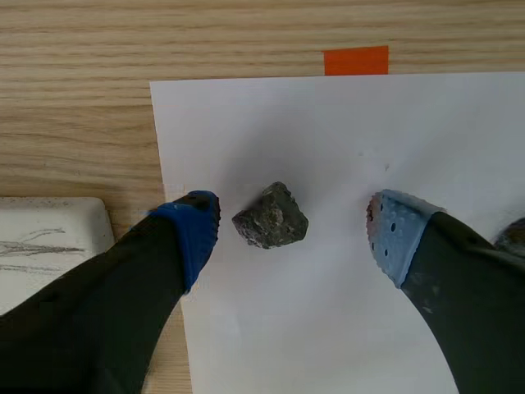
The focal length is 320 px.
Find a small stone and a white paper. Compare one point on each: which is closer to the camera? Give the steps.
Small stone: pixel (272, 222), depth ≈ 10.5 cm
White paper: pixel (305, 318), depth ≈ 13.9 cm
Depths: 10.5 < 13.9
Closer to the camera: small stone
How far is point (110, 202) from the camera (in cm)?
12.6
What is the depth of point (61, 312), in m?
0.061
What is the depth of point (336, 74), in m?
0.103
